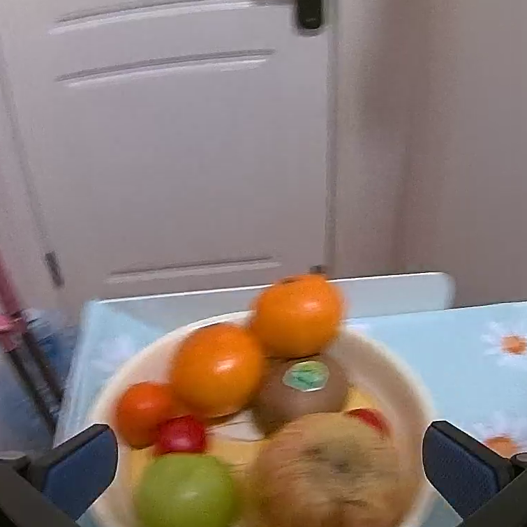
<question>From the camera's viewpoint, on which side of the small orange at (x=297, y=315) is the green apple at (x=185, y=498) not located: left or right?
(A) left
(B) right</question>
<answer>(B)</answer>
<question>From the camera's view, is the claim 'the green apple is not right of the small orange at (x=297, y=315)' mistaken?
(A) yes
(B) no</question>
<answer>(B)</answer>
<question>For a loop over y counting up from 0 in top-left-origin pixel coordinates, which is reached first, the green apple or the small orange at (x=297, y=315)?
(A) the small orange
(B) the green apple</question>
<answer>(A)</answer>
<question>To lose sight of the red fruit at (x=181, y=434) as quickly as possible by panning, which way should the camera go, left or right?
(A) right
(B) left</question>
<answer>(A)</answer>
